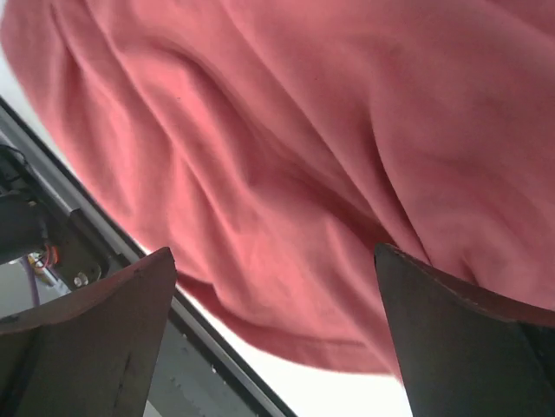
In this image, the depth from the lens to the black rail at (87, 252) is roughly 13.0 in.
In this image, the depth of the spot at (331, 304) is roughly 8.4 in.
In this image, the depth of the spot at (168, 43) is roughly 8.5 in.
